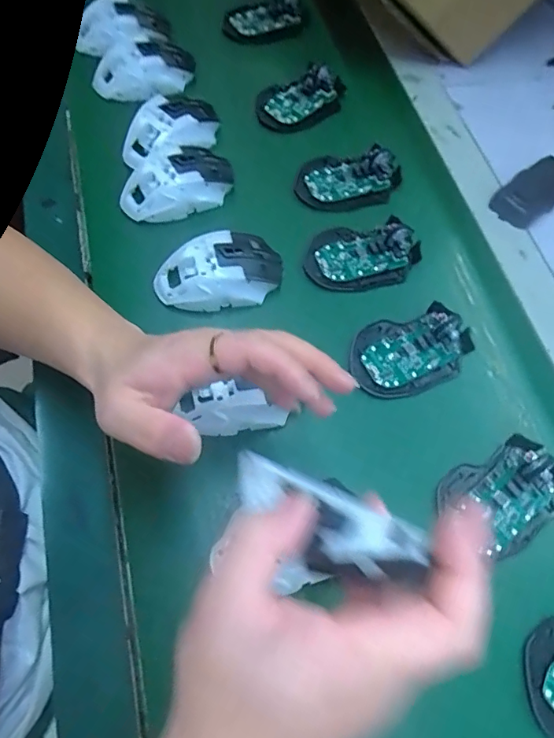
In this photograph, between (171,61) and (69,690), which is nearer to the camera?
(69,690)

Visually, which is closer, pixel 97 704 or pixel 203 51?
pixel 97 704

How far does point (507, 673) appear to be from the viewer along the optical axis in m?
0.348

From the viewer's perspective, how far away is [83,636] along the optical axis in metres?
0.343

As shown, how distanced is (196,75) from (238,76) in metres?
0.050

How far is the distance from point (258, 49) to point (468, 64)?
0.272 meters

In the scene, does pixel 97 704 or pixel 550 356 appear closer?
pixel 97 704

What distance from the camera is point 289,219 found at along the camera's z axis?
507 millimetres

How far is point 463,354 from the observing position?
455 mm

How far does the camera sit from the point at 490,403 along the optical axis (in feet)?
1.443

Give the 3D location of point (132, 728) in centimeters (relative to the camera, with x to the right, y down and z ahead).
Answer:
(-9.3, 23.3, 31.6)

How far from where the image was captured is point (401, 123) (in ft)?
1.950

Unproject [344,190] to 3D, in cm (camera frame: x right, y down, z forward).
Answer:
(7.2, -19.1, 52.5)

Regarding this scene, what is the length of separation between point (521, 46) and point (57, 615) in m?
0.858

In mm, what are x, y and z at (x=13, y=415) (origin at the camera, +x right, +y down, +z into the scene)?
(-268, 47, 497)

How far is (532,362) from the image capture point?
0.462 meters

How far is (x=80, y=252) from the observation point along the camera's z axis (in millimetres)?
468

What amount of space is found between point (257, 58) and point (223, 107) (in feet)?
0.326

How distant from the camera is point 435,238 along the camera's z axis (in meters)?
0.509

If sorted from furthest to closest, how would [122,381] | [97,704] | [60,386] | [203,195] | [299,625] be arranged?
[203,195], [60,386], [97,704], [122,381], [299,625]

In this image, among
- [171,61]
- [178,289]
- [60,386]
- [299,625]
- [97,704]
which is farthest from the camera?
[171,61]

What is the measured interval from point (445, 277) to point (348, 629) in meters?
0.394

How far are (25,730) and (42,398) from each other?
0.263 m
